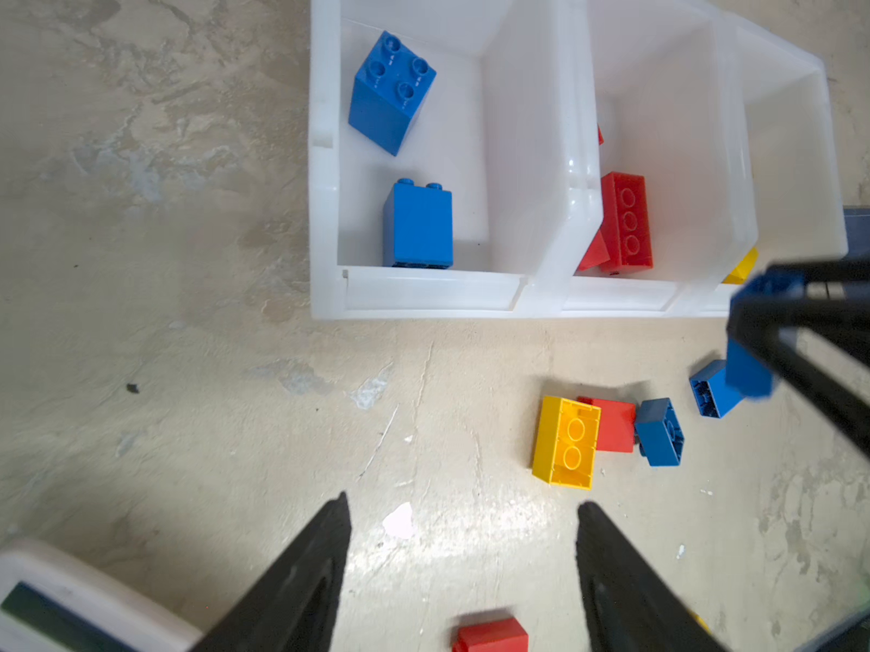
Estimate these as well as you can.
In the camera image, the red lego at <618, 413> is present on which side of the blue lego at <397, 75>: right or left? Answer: right
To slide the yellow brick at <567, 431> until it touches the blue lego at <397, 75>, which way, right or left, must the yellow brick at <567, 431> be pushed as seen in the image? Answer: left
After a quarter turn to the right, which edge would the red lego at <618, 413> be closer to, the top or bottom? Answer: bottom
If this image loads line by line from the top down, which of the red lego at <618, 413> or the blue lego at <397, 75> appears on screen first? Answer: the blue lego
